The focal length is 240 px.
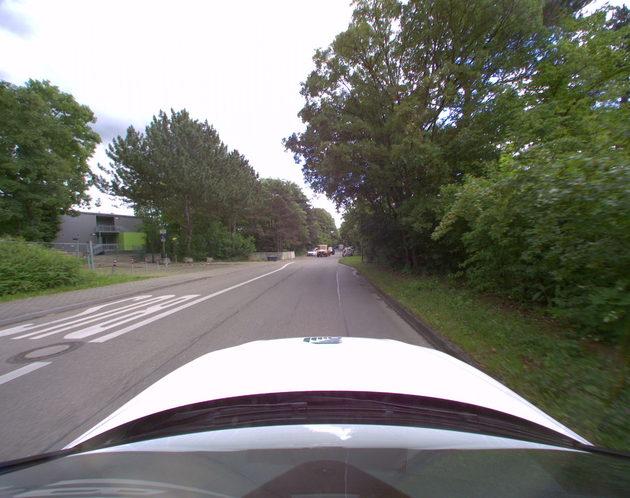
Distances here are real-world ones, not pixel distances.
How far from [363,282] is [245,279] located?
19.9 ft

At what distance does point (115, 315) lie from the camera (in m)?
5.69

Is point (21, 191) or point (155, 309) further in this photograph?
point (21, 191)

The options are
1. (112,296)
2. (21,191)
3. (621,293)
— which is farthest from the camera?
(21,191)

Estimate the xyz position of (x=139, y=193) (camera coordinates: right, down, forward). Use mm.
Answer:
(-16678, -4899, 21842)

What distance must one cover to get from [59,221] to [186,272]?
31.0 meters

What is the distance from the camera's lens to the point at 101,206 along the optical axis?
3316 centimetres

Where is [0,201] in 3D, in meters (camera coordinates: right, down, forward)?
(-22.72, -3.21, 16.80)

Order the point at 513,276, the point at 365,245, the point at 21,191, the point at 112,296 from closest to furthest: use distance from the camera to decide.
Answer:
1. the point at 513,276
2. the point at 112,296
3. the point at 365,245
4. the point at 21,191

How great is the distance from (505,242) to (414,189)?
517cm

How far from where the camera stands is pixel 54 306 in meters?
6.31

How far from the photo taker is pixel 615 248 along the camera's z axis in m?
3.00

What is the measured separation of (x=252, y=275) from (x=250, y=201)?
12.4m

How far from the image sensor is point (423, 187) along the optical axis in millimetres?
8972

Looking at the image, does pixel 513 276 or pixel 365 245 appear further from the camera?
pixel 365 245

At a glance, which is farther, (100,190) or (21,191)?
(21,191)

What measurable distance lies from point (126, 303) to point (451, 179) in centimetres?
1005

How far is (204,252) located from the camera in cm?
2425

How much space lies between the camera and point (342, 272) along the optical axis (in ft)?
47.7

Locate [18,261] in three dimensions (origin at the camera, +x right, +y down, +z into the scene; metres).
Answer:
(-10.34, 0.46, 8.11)

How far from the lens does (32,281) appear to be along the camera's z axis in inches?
321

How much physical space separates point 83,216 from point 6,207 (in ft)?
92.3

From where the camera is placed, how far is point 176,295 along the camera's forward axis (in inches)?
320
